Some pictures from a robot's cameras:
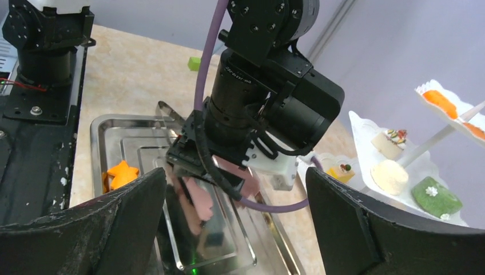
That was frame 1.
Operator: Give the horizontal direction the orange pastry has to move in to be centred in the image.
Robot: left
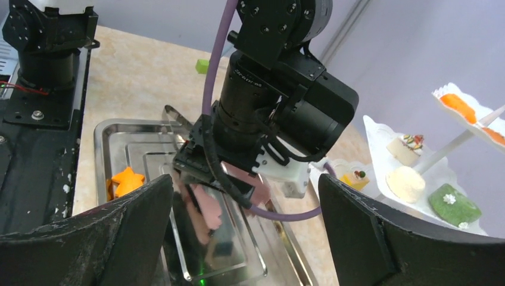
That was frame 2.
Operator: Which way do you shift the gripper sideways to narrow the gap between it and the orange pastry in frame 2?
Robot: right
